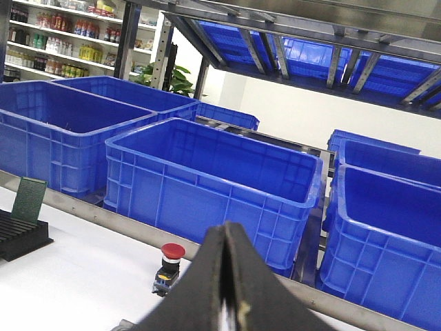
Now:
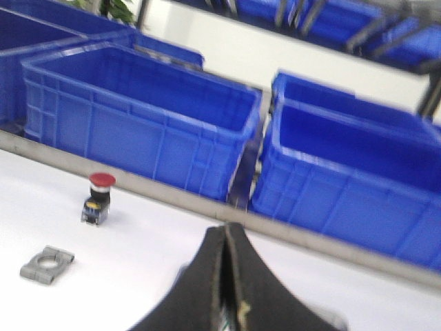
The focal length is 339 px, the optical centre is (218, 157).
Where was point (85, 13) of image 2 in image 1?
[153, 89]
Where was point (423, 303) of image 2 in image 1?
out of view
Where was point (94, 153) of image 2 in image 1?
[163, 222]
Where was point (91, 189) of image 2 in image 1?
[163, 260]
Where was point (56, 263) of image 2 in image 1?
out of view
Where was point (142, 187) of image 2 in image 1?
hidden
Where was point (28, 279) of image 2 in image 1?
out of view
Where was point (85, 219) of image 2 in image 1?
[156, 291]
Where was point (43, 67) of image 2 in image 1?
[122, 144]
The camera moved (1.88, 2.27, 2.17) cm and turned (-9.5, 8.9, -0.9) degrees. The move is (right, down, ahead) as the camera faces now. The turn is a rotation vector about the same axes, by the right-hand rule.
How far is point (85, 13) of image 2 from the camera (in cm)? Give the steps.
In image 1: (153, 89)
Lens distortion: small
Corrected for the turn = (153, 89) rotated by (9.5, -8.9, 0.9) degrees = (93, 22)
Parallax in y = 22 - 13 = 9 px, too small to triangulate
Depth ≈ 119.1 cm
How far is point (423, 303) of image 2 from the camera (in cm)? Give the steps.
In image 1: out of view, so can't triangulate
Depth ≈ 57.4 cm
